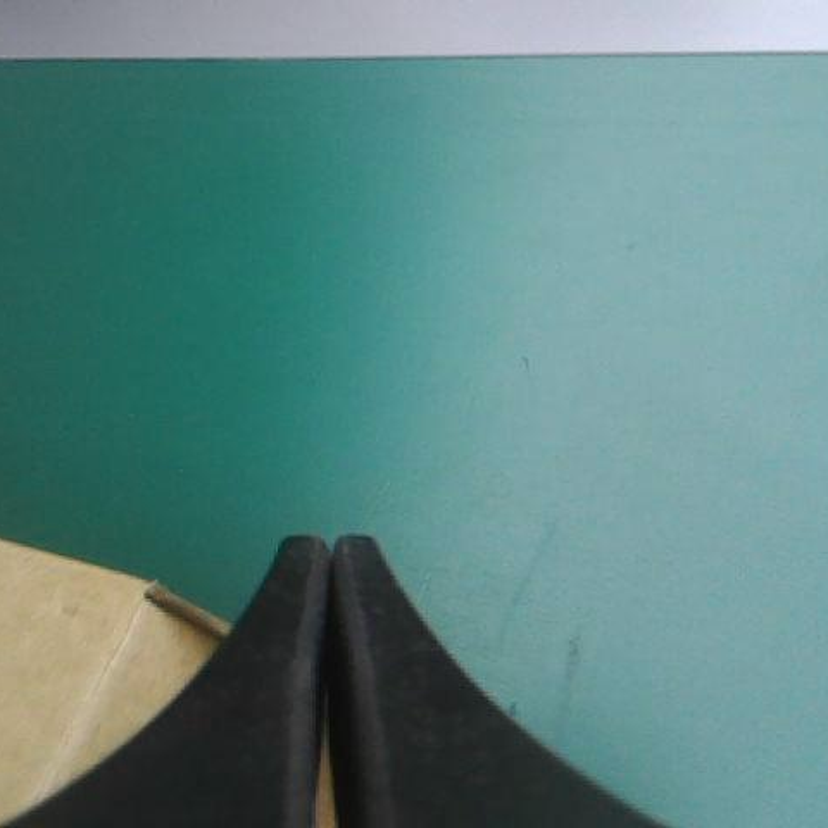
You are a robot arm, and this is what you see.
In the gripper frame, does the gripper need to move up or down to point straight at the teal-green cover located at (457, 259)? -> Down
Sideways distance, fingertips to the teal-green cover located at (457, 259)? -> Right: 7.7 cm
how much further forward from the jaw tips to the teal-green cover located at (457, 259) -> Approx. 37.6 cm
